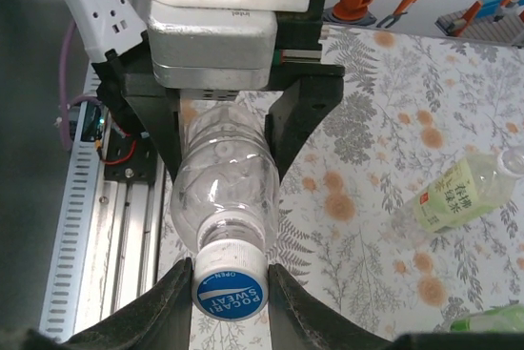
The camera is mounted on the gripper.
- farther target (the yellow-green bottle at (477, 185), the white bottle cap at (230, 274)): yellow-green bottle
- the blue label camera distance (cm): 14
